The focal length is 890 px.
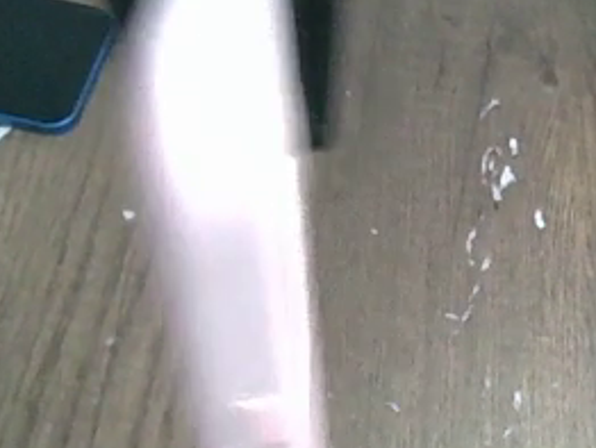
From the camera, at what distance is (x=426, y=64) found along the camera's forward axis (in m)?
0.45

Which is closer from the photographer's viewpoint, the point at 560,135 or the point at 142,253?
the point at 142,253

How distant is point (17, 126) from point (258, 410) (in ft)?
1.15

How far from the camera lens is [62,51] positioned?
1.414 ft

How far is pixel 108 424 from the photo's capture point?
0.35 m

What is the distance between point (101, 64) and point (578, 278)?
239 millimetres

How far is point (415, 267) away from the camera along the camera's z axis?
388 millimetres

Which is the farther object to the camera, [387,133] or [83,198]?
[387,133]

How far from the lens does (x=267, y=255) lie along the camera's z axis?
8.0 centimetres

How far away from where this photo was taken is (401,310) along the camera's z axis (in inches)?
14.83

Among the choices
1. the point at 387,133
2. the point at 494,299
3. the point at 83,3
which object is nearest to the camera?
the point at 494,299

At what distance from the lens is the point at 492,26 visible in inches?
18.37

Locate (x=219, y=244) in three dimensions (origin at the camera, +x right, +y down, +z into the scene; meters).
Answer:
(-0.007, 0.002, 0.080)

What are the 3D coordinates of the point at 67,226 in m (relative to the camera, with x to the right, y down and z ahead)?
(-0.093, 0.002, 0.392)

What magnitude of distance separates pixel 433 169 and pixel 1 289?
0.623 feet

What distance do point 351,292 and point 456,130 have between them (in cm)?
10.3

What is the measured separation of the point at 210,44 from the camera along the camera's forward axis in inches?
3.42

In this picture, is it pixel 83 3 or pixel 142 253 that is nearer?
pixel 142 253

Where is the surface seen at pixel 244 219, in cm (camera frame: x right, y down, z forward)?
(-0.4, 0.0, 8.0)

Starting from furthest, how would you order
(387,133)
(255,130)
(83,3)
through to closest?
(83,3) → (387,133) → (255,130)

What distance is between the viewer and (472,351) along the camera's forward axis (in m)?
0.37

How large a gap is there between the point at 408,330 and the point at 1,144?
0.629 ft
